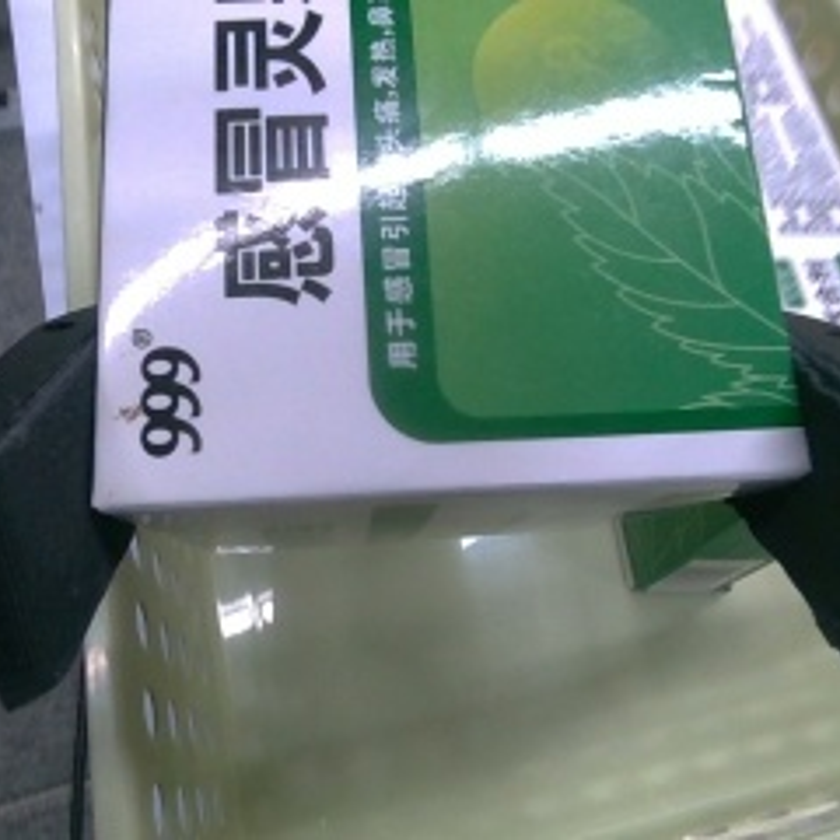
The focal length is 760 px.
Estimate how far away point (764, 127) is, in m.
0.162
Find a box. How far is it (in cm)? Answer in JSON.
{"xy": [442, 337], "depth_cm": 7.6}
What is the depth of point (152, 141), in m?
0.083
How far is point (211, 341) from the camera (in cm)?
7.6
